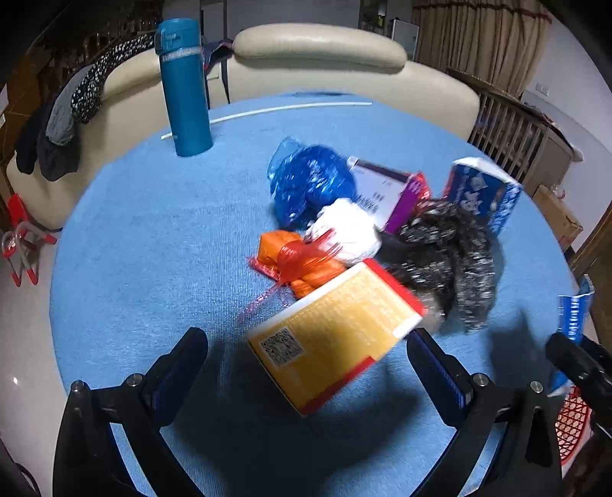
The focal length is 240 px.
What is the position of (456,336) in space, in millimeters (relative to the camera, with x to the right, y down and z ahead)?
(116, 58, 148)

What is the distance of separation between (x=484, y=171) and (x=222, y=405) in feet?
0.872

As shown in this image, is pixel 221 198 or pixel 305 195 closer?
pixel 305 195

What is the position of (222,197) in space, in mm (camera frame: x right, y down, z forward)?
(-90, -70, 236)

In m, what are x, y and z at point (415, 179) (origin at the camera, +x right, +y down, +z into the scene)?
(0.074, -0.056, 0.140)

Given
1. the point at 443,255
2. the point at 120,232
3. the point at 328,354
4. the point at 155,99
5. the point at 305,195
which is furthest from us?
the point at 155,99

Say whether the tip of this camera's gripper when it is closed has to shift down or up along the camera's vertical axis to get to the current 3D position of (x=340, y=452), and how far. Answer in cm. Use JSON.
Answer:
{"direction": "down", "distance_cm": 7.4}

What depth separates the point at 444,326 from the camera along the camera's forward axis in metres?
0.153

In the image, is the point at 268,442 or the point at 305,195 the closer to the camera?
the point at 268,442

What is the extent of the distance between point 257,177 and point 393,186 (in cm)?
17.0

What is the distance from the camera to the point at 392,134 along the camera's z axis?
396 millimetres

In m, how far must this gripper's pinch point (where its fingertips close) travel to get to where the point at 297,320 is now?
0.029

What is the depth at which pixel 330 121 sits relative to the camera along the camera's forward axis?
412 mm

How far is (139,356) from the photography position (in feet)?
0.411

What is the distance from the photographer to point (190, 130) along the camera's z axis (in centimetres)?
27.9

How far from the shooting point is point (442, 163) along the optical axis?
1.107 feet

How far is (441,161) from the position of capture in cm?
34.4

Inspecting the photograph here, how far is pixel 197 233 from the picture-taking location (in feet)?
0.658

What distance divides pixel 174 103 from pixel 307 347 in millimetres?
351

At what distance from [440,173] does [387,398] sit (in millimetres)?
335

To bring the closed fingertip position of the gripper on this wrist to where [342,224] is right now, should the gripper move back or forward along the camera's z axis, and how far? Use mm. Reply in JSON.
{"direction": "forward", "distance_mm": 24}

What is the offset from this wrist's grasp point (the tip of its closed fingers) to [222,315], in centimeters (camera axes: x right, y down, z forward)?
(-5.8, 0.2, 2.2)

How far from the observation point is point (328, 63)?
50.0cm

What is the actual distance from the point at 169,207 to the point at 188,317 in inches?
5.59

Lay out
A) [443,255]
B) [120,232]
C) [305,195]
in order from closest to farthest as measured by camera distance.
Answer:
[443,255] < [305,195] < [120,232]

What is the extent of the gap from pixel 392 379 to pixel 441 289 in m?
0.065

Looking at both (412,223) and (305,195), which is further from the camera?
(305,195)
